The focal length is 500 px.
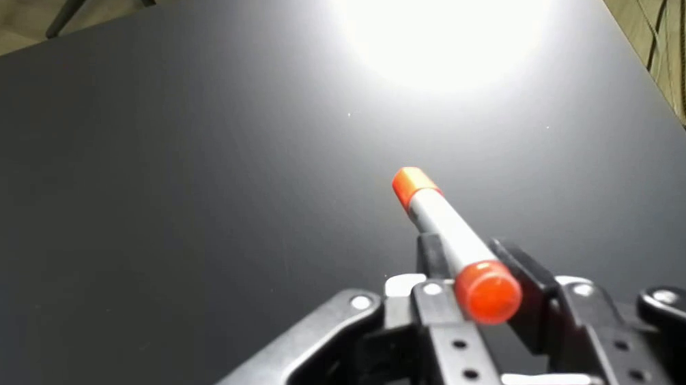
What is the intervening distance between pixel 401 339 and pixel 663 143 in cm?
30.9

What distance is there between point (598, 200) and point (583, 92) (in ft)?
0.29

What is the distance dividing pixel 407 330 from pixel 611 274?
0.25 metres

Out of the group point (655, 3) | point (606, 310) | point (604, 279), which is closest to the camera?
point (606, 310)

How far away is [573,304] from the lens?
0.12 meters

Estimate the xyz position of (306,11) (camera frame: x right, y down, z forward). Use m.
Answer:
(-0.032, -0.162, 0.461)

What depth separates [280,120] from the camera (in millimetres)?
417

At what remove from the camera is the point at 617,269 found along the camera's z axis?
1.006ft

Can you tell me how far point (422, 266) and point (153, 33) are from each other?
431 millimetres

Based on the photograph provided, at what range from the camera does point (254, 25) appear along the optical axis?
0.47 m

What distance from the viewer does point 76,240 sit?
41.3 centimetres

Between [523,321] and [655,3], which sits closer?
[523,321]

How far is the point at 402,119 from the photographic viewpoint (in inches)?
15.40

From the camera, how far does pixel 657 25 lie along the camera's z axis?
1247mm

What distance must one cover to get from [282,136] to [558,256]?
8.97 inches

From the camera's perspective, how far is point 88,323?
379mm

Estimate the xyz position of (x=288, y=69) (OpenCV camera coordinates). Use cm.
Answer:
(-4.6, -10.5, 43.8)

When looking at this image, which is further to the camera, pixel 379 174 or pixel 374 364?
pixel 379 174

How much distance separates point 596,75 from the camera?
36.8 centimetres

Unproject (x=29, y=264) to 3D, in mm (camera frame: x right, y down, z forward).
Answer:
(-246, 57, 413)

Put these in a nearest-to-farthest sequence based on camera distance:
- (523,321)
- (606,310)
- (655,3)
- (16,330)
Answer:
(606,310), (523,321), (16,330), (655,3)

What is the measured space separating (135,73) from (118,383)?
0.27 meters
